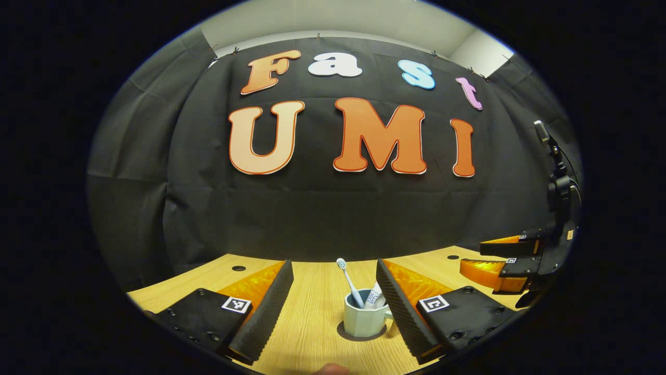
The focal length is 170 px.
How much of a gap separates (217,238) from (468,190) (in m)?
1.26

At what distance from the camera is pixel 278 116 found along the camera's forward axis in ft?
1.89

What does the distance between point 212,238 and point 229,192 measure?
0.27 metres

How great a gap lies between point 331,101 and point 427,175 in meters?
0.54

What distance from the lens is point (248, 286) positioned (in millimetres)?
87

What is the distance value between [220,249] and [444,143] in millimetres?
1186

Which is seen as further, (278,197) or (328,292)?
(278,197)

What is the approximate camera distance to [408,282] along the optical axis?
0.09 m

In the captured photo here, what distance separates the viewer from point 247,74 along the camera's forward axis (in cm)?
55.2

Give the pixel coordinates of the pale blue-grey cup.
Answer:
(362,319)

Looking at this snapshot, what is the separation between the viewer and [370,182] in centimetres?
62.5

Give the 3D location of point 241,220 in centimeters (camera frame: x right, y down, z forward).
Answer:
(-37.1, 13.5, 59.7)

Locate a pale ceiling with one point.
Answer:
(338,18)

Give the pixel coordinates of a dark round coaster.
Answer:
(343, 333)

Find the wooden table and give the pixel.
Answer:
(312,333)

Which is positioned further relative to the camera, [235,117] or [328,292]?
[235,117]

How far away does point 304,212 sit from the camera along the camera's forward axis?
614mm

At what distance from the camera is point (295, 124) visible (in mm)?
584

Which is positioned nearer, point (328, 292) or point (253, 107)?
point (328, 292)

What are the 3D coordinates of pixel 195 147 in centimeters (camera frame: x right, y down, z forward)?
(-60.9, -21.7, 53.1)

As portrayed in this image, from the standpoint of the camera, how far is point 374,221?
64.2cm
